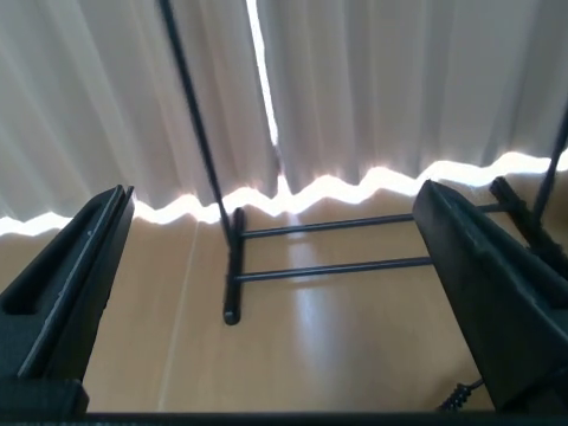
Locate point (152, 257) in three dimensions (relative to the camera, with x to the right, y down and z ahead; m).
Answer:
(-0.410, 0.138, 1.160)

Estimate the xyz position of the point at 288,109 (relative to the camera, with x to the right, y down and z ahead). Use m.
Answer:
(0.008, -0.295, 1.110)

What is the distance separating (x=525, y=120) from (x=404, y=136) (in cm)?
32.8

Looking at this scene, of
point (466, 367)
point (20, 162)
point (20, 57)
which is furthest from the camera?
point (20, 162)

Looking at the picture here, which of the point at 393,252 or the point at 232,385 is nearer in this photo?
the point at 232,385

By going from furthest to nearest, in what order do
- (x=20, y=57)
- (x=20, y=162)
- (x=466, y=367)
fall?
(x=20, y=162) → (x=20, y=57) → (x=466, y=367)

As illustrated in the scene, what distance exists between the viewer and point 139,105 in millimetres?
1093

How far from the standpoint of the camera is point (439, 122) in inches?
45.83

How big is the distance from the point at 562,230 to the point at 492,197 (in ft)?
0.598

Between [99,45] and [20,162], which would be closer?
[99,45]

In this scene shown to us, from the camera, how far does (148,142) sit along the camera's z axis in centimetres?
117.0

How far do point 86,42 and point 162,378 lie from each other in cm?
87.1

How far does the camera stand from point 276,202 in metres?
1.280

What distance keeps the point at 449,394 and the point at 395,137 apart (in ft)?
2.304

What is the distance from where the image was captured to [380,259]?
3.461 feet

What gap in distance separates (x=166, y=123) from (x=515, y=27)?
0.933 metres

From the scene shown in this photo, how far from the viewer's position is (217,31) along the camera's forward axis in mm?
984

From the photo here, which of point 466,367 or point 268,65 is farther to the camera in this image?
point 268,65

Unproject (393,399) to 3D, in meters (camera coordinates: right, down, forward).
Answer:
(0.212, 0.367, 0.779)

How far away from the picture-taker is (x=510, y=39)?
997 mm

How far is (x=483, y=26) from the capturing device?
0.991 meters

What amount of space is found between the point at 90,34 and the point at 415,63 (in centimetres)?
83.8

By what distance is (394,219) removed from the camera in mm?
1144
